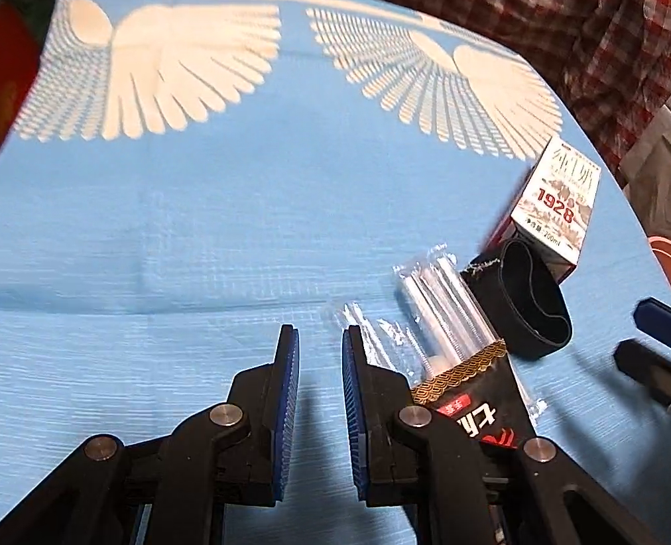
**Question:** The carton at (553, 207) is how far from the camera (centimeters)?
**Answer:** The depth is 21.2 cm.

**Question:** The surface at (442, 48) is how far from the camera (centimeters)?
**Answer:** The depth is 33.7 cm.

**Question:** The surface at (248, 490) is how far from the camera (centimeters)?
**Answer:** The depth is 6.8 cm.

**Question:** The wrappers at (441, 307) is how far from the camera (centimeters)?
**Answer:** The depth is 18.8 cm.

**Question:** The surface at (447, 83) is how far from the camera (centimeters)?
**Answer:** The depth is 31.6 cm.

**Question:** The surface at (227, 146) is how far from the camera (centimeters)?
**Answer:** The depth is 21.7 cm.

